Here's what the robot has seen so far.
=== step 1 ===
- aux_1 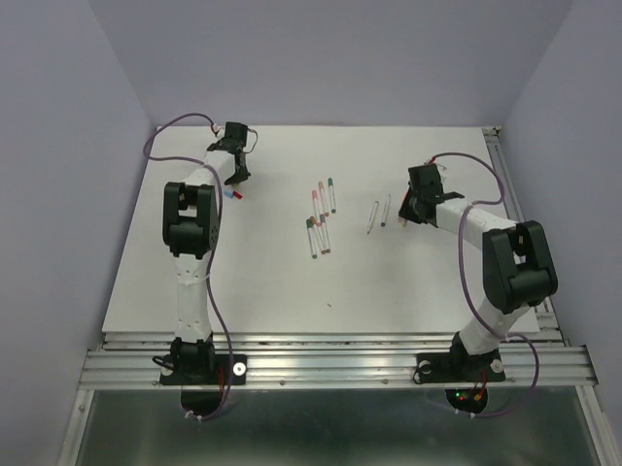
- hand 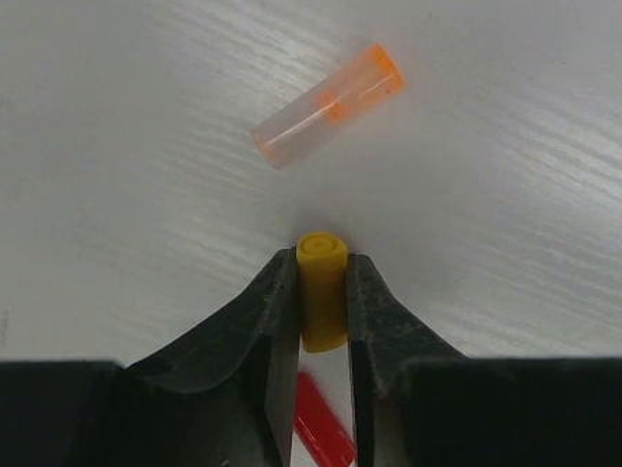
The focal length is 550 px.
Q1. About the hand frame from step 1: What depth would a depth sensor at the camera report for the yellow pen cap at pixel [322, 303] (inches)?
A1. 5.4

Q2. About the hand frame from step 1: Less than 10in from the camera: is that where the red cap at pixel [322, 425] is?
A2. yes

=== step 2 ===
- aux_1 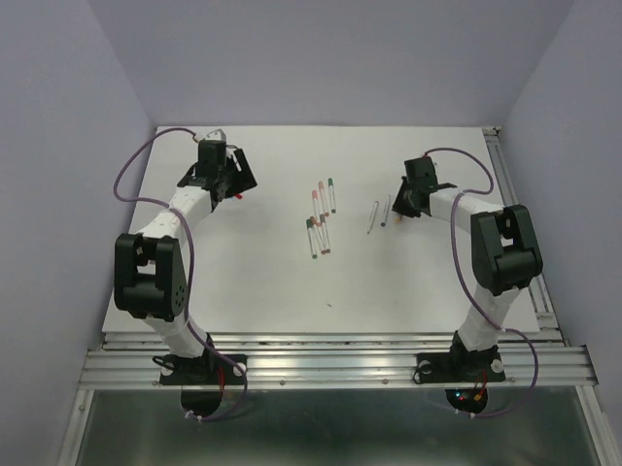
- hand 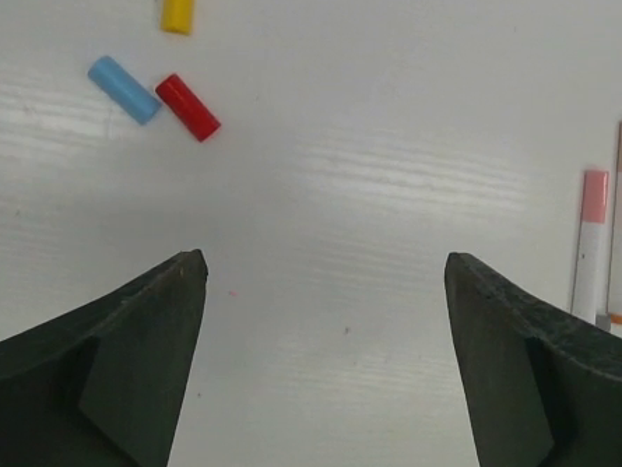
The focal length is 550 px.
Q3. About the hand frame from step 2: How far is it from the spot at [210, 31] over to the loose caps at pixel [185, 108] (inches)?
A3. 1.5

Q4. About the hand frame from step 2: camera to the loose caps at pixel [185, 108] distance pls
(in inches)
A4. 9.4

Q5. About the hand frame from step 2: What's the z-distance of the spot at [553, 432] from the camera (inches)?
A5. 3.0

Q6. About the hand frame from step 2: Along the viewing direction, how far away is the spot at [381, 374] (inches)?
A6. 11.3

